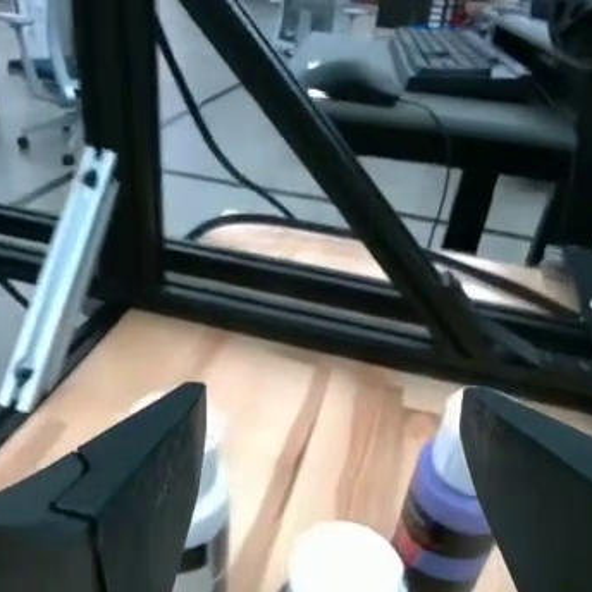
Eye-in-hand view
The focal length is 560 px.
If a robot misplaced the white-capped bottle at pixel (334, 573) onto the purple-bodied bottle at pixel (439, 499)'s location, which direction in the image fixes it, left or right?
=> left
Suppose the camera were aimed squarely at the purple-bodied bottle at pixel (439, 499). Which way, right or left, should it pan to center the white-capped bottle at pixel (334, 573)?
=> left
